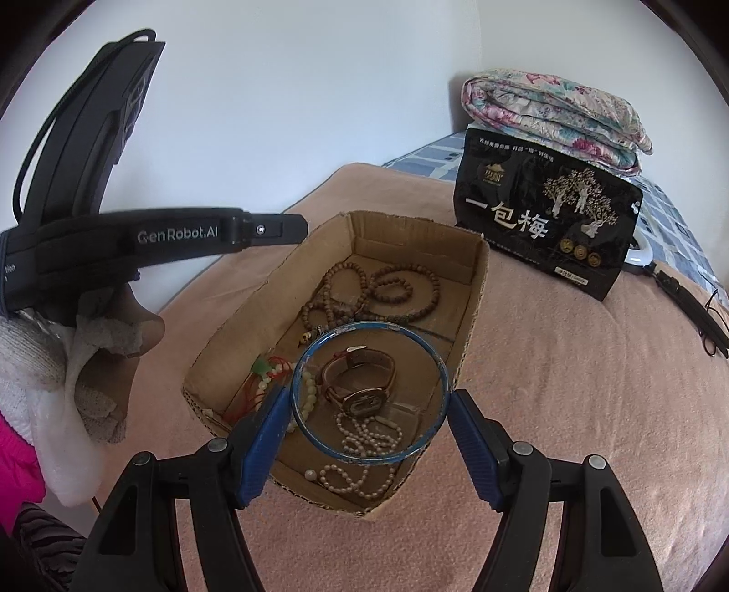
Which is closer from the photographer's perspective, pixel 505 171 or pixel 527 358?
pixel 527 358

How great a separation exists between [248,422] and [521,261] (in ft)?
1.153

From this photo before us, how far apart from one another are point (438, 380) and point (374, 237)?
179 millimetres

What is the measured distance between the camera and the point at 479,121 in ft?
2.600

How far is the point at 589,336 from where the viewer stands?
9.01 inches

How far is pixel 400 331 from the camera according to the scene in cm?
13.8

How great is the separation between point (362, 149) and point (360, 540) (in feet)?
2.253

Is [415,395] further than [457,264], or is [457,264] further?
[457,264]

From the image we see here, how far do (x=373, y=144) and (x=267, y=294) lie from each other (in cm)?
53.7

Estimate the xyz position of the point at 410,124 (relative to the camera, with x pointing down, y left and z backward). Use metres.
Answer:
(-0.558, -0.129, -0.668)

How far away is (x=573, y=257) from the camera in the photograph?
0.848 ft

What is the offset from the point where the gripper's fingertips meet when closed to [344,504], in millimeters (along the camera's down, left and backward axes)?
(85, 15, -21)

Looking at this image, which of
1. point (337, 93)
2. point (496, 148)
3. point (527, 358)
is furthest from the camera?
point (337, 93)

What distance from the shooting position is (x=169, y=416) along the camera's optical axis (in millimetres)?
223

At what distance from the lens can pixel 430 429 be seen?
0.359 ft

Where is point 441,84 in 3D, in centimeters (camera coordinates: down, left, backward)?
(-80.0, -26.0, -69.4)

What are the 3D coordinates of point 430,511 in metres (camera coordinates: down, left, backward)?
(0.135, -0.044, -0.156)

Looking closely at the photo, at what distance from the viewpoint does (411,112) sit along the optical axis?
2.121 ft

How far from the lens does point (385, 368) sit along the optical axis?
23.3 centimetres

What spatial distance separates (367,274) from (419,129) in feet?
2.260

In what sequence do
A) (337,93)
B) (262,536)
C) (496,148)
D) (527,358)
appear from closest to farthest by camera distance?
(262,536) → (527,358) → (496,148) → (337,93)

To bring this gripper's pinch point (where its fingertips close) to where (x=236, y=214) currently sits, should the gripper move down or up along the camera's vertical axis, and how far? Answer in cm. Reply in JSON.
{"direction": "up", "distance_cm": 7.6}

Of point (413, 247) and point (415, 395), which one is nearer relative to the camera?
point (415, 395)

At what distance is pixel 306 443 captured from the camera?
195 millimetres

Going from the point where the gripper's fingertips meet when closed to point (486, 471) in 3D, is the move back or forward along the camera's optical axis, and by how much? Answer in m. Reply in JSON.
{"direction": "back", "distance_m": 0.062}

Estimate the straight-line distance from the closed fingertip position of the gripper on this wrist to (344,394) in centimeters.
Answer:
8.7

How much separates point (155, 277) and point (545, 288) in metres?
0.524
